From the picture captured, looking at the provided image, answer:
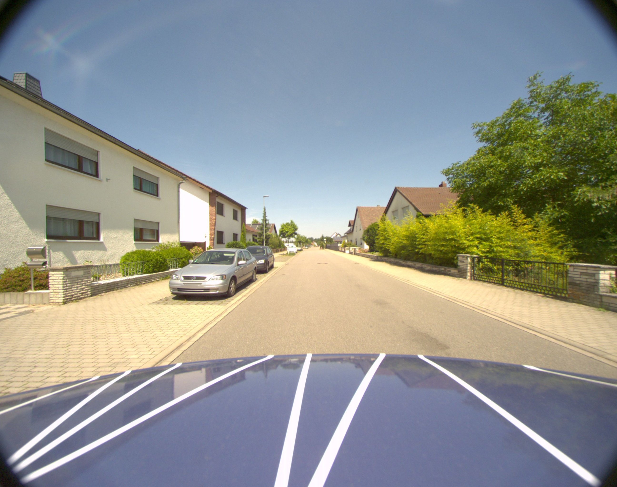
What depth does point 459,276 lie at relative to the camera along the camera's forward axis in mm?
9122

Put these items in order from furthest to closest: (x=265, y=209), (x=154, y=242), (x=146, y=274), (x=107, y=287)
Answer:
(x=265, y=209), (x=154, y=242), (x=146, y=274), (x=107, y=287)

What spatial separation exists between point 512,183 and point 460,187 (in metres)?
3.30

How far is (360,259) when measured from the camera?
23.2m

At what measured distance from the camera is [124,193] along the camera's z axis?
36.1 feet

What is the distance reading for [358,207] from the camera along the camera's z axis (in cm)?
4421

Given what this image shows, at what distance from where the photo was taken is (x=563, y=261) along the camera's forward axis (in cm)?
921

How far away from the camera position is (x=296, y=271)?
13.4 meters

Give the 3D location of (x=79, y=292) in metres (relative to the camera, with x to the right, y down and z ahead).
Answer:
(-6.31, 1.27, 5.94)

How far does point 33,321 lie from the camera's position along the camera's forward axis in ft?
15.8

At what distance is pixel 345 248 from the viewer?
127ft

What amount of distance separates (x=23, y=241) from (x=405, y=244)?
1649 centimetres

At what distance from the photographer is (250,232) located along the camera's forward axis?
32867mm

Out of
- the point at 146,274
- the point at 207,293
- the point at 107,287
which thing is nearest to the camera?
the point at 207,293

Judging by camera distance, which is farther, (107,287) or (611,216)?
(611,216)

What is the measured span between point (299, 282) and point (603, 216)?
43.0ft

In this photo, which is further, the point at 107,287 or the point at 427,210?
the point at 427,210

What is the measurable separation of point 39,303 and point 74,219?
16.3 ft

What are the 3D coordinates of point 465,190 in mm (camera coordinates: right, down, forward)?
(12098, -4305, 16811)

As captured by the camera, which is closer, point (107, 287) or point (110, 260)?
point (107, 287)

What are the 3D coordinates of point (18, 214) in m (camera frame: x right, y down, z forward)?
(-9.47, -1.01, 7.04)

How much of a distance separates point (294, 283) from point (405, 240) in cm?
830

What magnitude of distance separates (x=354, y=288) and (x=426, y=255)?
6.07 metres
